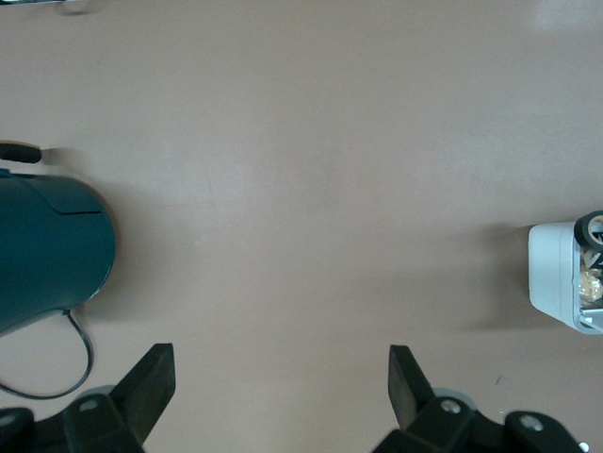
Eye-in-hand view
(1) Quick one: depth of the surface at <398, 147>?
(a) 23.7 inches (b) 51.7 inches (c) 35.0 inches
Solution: (a)
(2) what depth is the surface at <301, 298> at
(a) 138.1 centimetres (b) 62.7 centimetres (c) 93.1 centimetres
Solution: (b)
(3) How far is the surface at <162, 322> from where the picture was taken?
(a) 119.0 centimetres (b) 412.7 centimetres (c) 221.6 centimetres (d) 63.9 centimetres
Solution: (d)
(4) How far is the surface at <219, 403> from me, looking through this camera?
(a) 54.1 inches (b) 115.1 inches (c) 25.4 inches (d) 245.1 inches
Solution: (c)
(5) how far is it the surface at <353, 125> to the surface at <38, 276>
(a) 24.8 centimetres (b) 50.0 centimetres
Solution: (b)
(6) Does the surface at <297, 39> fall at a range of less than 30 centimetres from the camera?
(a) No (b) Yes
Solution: (a)
